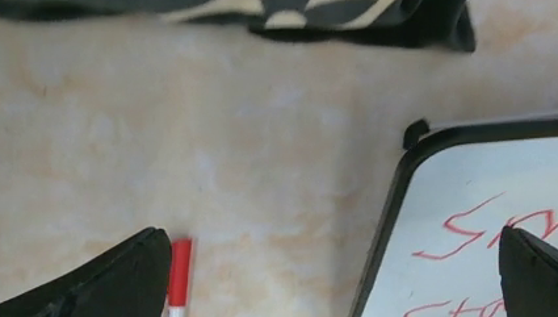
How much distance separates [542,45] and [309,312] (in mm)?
263

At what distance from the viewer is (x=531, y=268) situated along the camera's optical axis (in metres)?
0.123

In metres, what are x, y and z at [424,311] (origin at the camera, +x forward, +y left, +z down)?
(0.310, -0.082, 0.085)

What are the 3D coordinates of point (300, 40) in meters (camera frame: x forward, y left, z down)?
(0.385, -0.015, -0.080)

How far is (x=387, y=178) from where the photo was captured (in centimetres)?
38.6

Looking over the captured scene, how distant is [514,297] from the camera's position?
5.28 inches

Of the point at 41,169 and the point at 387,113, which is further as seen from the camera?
the point at 387,113

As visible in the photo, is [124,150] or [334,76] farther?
[334,76]

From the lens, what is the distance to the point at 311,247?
0.374 meters

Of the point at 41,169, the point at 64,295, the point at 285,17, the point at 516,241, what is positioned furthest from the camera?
the point at 41,169

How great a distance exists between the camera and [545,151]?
20.6 centimetres

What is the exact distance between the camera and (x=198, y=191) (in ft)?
1.205

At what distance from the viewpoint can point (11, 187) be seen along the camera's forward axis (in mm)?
351

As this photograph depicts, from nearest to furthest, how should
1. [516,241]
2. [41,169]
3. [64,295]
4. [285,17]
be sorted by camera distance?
[64,295], [516,241], [285,17], [41,169]

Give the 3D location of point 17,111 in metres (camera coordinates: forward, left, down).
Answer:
(0.356, 0.155, -0.028)

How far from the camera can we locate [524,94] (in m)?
0.407

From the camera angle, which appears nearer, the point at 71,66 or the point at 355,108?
the point at 71,66

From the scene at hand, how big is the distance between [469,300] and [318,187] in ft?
0.401

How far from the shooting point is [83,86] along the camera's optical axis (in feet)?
1.189

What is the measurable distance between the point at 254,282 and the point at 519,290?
253mm

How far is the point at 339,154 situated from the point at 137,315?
0.268 meters

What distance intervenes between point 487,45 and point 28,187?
323 mm

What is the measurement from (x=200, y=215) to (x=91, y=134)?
82mm
